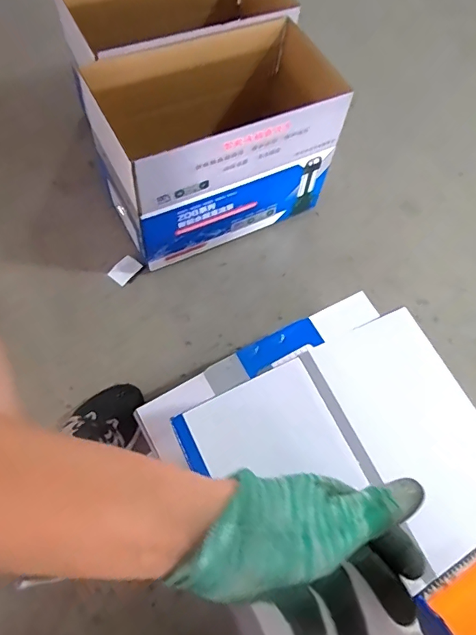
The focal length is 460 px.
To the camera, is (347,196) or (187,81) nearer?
(187,81)

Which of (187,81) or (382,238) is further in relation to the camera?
(382,238)

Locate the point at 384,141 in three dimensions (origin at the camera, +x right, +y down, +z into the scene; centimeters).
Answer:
(33.9, -40.9, 106.1)

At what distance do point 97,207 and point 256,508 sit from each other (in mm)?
817

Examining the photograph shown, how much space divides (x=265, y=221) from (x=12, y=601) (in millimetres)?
768

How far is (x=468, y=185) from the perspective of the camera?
1052mm

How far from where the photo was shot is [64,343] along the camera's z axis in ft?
2.660

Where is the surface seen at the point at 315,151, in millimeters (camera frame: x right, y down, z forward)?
(140, -300, 825)

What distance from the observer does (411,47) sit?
1078 mm

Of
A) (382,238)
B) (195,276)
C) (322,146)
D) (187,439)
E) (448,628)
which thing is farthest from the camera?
(382,238)

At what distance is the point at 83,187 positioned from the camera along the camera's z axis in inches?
37.25

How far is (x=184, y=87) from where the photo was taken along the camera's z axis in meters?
0.857

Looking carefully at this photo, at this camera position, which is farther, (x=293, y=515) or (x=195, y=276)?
(x=195, y=276)

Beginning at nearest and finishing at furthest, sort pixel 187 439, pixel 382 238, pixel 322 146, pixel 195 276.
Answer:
pixel 187 439
pixel 322 146
pixel 195 276
pixel 382 238

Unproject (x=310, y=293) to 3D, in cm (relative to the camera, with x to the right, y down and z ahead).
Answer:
(14.8, -4.8, 92.9)

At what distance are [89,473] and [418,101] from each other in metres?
1.131

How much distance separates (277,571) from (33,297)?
736 mm

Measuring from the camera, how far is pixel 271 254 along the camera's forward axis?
0.953 meters

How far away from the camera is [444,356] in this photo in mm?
899

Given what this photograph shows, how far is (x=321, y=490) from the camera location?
26.0 centimetres

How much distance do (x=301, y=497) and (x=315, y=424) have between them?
4.91 inches

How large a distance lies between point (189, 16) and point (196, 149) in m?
0.550

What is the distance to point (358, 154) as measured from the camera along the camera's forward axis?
3.444 ft
